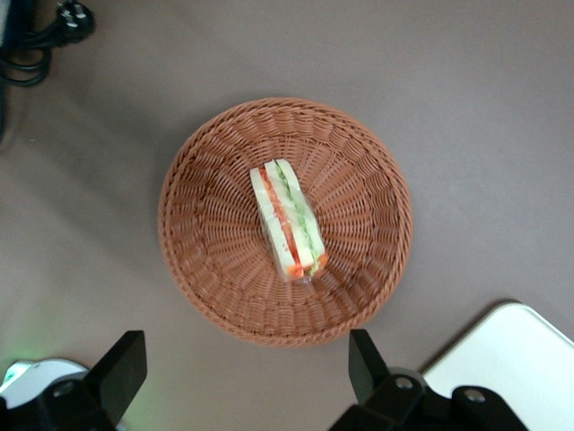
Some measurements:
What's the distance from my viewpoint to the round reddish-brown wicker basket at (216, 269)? About 0.459 metres
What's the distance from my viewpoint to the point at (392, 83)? About 0.400 metres
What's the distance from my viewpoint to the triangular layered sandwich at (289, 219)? About 0.349 metres
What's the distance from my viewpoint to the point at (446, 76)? About 0.393 metres
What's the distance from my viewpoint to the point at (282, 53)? About 0.403 metres
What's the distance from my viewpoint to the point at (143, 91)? About 0.427 metres
